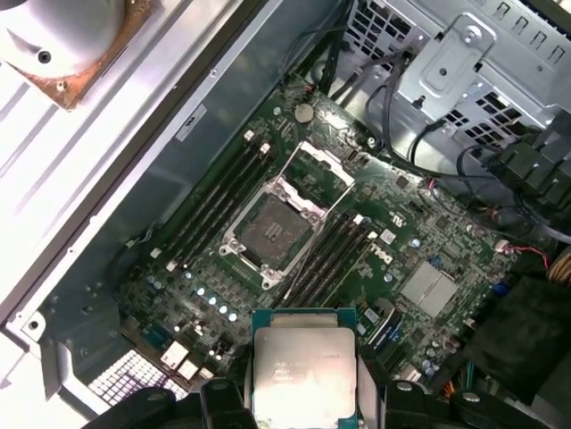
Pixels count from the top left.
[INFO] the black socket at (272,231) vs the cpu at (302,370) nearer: The cpu.
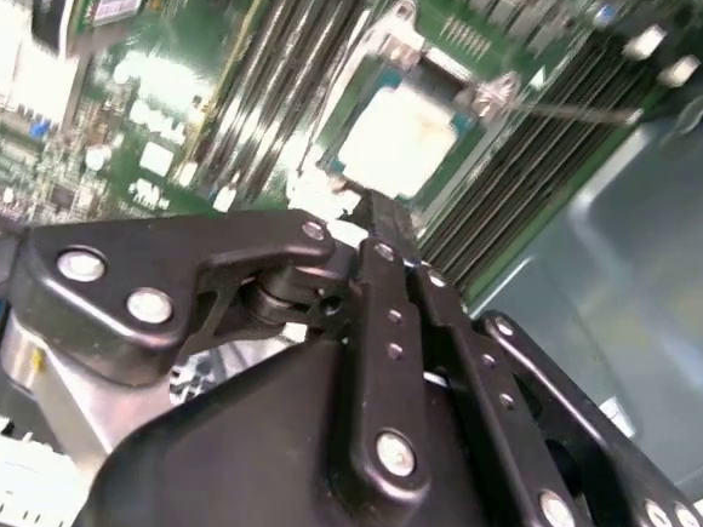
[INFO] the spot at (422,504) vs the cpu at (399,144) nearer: The spot at (422,504).
